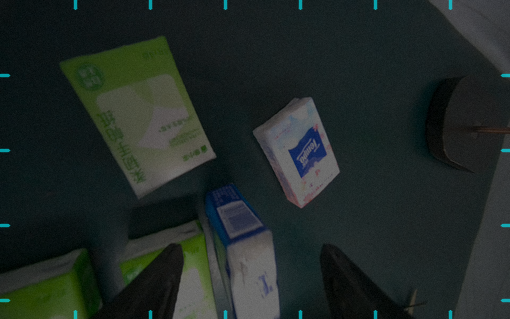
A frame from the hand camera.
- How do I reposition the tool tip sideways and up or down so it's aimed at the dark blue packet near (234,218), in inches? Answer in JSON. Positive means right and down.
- {"right_in": -0.4, "down_in": -0.5}
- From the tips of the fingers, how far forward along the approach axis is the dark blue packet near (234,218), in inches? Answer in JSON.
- {"answer_in": 0.5}
